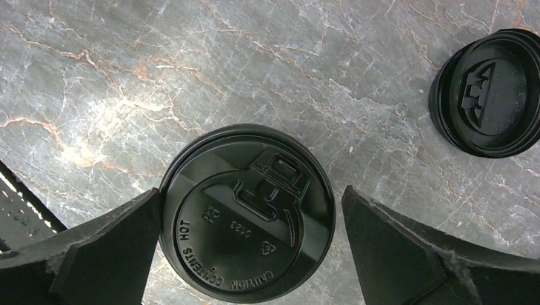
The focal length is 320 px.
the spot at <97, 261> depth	3.4 in
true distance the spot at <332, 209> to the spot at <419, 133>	6.4 in
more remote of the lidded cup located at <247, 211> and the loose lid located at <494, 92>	The loose lid
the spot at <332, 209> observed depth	5.9 in
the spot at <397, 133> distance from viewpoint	10.7 in
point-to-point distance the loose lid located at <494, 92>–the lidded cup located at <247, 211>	8.9 in
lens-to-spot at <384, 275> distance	4.1 in
